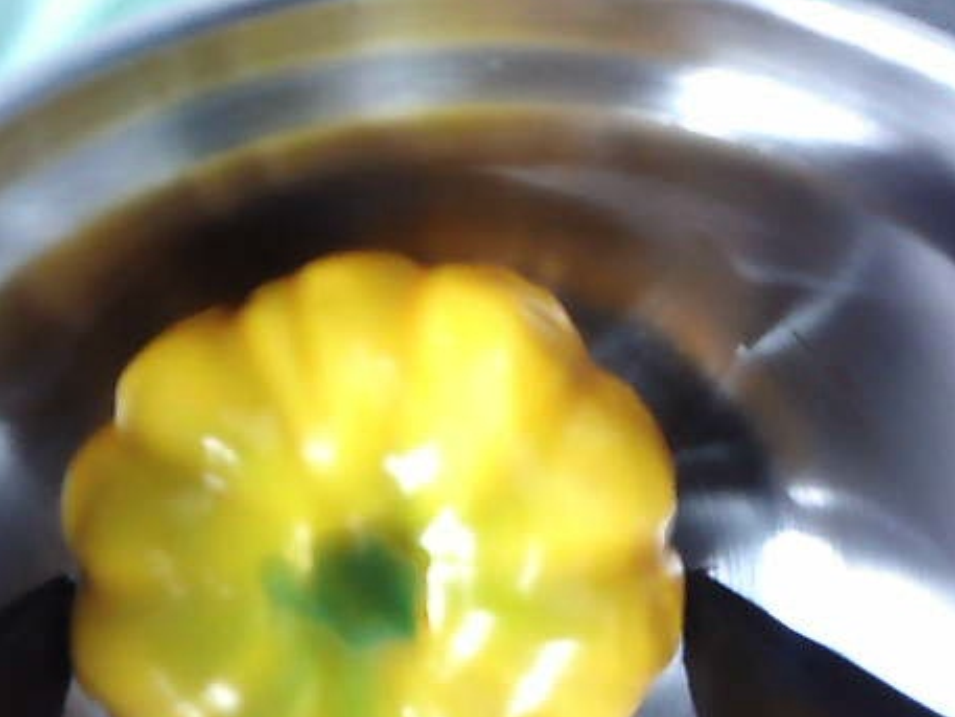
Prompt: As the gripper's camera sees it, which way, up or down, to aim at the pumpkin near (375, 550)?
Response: up

